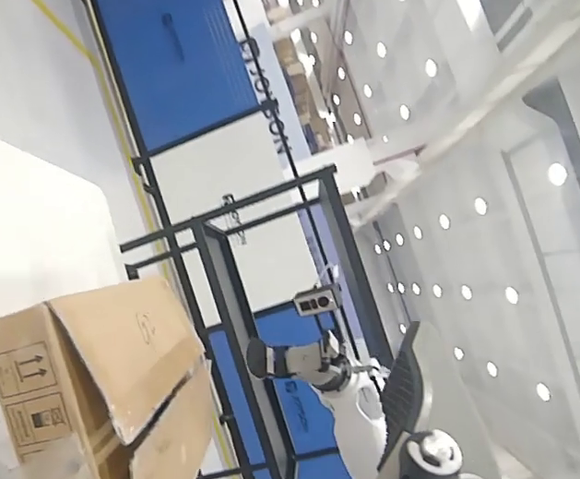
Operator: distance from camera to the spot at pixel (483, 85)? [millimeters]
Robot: 4822 mm
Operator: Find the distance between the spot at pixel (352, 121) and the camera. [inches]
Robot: 233 in
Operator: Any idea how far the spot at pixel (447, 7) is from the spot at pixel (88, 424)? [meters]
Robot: 5.35 m
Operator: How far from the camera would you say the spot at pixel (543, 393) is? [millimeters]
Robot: 5360 mm
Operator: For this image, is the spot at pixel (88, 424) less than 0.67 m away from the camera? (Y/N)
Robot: Y
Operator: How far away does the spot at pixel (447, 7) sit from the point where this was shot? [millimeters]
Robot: 4833 mm
